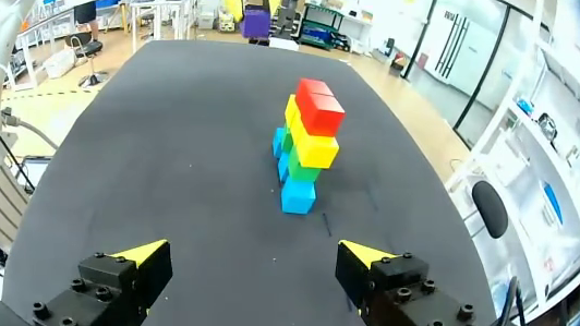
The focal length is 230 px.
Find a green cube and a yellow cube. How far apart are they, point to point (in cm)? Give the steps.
Green cube: pixel (302, 173), depth ≈ 23.3 cm
Yellow cube: pixel (316, 152), depth ≈ 21.0 cm
Gap in the image plane ≈ 2.3 cm
Depth gap = 23.3 - 21.0 = 2.3 cm
Distance = sqrt(gap in the image plane^2 + depth gap^2) = sqrt(2.3^2 + 2.3^2) = 3.3 cm
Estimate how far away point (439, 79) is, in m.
2.893
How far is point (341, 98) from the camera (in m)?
0.496
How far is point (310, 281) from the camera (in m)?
0.201
